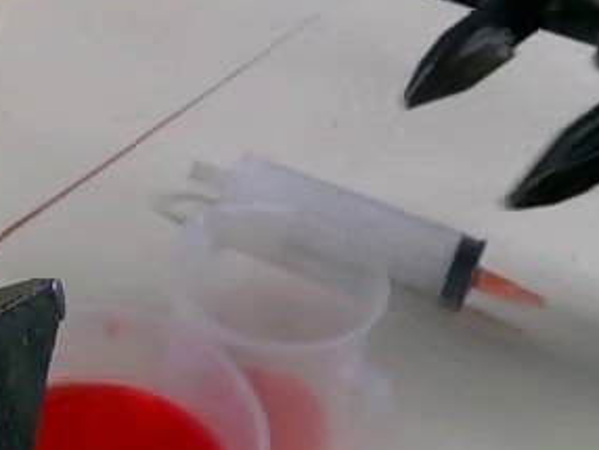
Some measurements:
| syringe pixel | [346, 220] |
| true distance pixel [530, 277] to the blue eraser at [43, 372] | No blue eraser visible |
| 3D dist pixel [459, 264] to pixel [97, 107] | 0.25 m |
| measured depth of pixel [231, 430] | 0.21 m |
